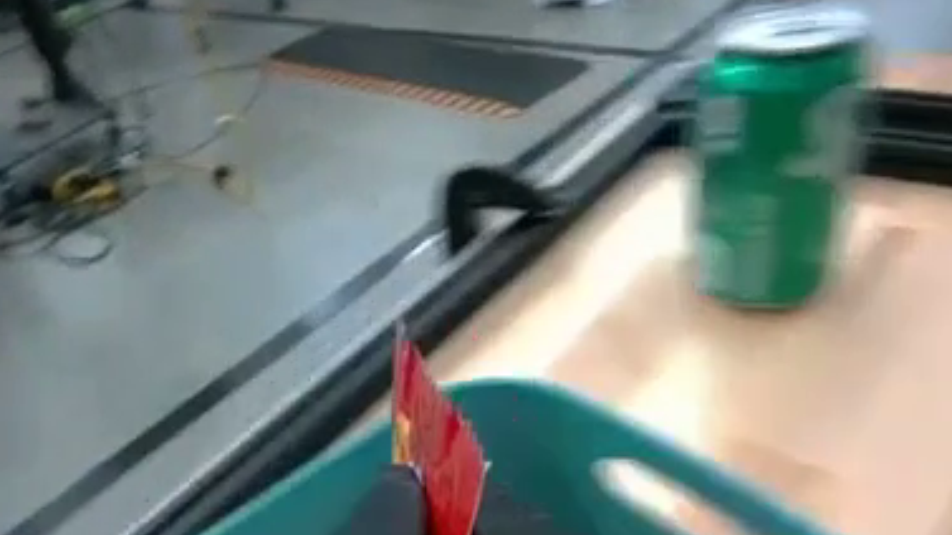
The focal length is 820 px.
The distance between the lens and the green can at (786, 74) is 313 mm.
